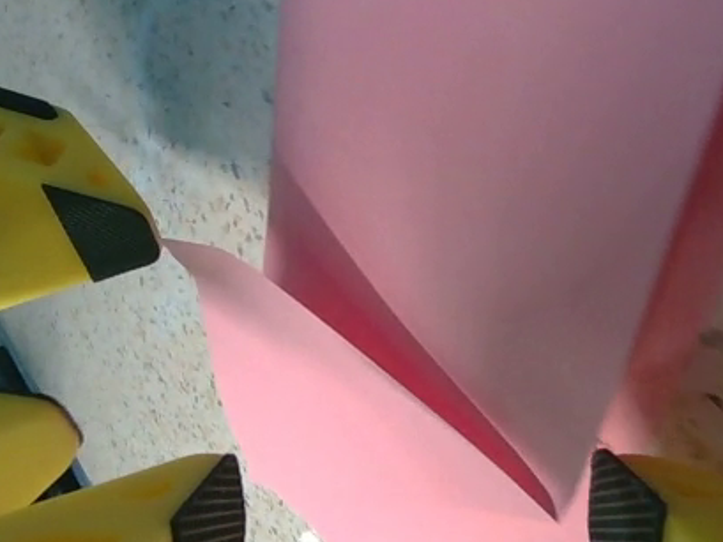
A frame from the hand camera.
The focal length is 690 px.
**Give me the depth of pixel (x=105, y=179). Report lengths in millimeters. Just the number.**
151

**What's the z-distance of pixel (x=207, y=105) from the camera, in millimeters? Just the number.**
177

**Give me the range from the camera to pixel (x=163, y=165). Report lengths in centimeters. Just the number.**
21.0

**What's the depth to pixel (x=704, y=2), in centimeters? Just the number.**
7.2

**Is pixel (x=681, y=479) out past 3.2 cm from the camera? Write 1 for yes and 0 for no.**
1

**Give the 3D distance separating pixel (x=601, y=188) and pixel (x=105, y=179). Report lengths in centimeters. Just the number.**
10.7

